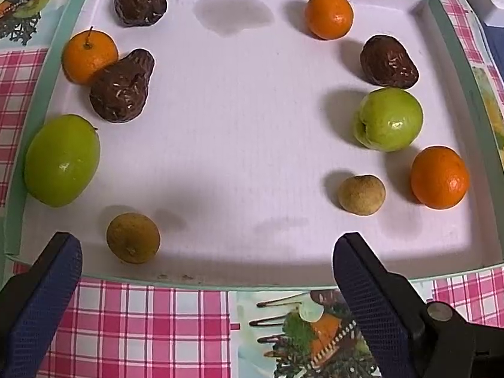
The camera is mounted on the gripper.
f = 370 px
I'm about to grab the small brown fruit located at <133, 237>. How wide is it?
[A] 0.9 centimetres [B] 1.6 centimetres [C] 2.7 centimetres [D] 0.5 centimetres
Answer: [C]
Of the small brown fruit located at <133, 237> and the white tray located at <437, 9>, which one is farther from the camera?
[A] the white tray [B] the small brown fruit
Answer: [A]
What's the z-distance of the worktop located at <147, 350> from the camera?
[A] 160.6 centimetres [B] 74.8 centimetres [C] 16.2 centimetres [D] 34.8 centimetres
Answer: [C]
